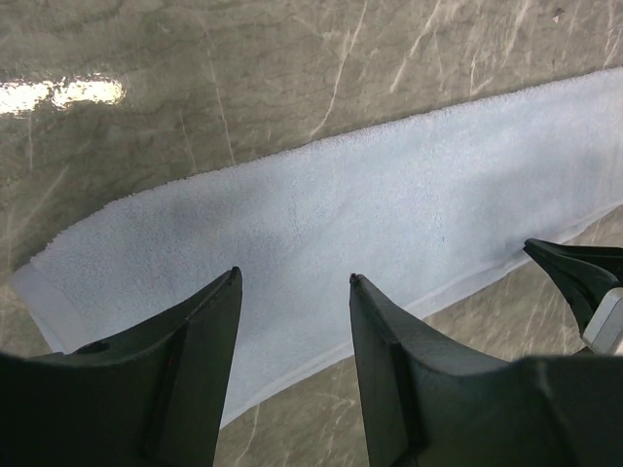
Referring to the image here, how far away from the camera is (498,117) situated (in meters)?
0.315

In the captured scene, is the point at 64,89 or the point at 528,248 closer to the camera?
the point at 64,89

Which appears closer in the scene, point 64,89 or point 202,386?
point 202,386

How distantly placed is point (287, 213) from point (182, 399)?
0.171 meters

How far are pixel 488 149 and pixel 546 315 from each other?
258 millimetres

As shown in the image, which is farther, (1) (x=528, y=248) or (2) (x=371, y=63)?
(1) (x=528, y=248)

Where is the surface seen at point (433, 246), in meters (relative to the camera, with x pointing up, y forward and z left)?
(-0.009, 0.317, -0.103)

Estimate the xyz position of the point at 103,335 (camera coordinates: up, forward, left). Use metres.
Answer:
(-0.055, 0.209, 0.114)

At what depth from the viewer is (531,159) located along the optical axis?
0.352 m

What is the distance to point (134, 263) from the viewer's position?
8.21 inches

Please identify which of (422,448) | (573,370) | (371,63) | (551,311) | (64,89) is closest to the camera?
(573,370)

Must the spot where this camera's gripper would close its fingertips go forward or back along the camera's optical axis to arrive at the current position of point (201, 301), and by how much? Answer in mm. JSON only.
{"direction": "back", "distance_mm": 41}

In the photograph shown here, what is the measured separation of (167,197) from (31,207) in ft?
0.204

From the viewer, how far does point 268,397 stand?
0.277m

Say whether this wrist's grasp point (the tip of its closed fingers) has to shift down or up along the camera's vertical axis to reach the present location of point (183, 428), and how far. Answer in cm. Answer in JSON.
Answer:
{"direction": "down", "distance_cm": 2.5}

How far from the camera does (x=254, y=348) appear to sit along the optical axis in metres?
0.260

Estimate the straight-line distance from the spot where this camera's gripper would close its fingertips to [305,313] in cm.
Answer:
12.9

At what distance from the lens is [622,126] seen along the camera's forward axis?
1.395 ft

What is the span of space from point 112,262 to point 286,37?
0.159m

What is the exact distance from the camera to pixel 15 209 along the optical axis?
0.176 meters

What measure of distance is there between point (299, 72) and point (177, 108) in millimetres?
76

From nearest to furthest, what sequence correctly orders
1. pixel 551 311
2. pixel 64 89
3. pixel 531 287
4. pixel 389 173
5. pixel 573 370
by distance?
pixel 573 370
pixel 64 89
pixel 389 173
pixel 531 287
pixel 551 311

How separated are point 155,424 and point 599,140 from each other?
50.0 centimetres

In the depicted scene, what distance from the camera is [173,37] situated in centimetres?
19.1

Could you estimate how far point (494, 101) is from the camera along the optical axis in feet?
1.012

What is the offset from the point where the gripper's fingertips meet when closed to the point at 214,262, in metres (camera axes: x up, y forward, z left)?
(0.002, 0.082, 0.052)

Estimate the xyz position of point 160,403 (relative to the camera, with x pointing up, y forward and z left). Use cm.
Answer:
(-3.1, 7.1, 2.8)
